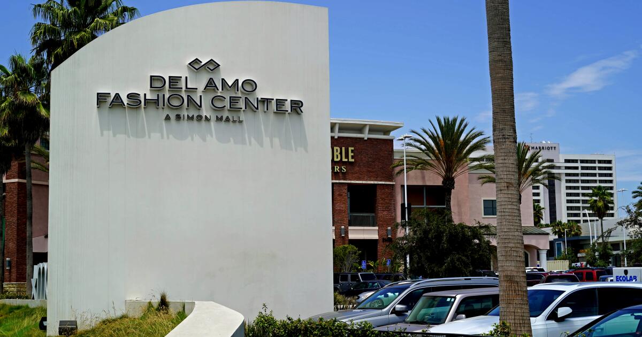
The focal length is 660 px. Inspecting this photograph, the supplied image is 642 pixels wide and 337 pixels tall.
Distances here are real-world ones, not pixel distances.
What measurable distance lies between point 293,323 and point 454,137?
37313mm

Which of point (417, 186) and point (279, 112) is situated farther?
point (417, 186)

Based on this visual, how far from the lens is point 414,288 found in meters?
15.4

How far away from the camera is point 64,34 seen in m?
32.0

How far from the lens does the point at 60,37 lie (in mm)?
31922

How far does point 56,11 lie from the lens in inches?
1239

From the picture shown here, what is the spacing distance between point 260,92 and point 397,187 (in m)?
35.0

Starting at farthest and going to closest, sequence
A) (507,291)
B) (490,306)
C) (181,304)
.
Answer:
(181,304) → (490,306) → (507,291)

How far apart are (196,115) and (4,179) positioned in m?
35.1

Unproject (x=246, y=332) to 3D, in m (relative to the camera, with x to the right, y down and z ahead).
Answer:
(-1.39, 3.07, 12.23)

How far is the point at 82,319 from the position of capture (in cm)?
1894

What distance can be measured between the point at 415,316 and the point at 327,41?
10819 mm

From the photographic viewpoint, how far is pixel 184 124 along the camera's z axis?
66.5 ft

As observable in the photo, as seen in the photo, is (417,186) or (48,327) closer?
(48,327)

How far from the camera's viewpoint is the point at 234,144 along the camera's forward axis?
20.4m

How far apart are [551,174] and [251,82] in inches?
1464

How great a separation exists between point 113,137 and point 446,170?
32.3 m

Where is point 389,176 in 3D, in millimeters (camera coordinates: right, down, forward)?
(5610, 677, 53531)

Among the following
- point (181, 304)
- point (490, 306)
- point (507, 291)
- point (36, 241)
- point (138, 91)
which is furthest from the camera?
point (36, 241)

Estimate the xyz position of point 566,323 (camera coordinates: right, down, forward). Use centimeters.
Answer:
(435, 275, 1162)

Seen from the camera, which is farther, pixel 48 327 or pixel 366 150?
pixel 366 150

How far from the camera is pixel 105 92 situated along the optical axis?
20.0 meters

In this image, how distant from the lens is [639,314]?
355 inches
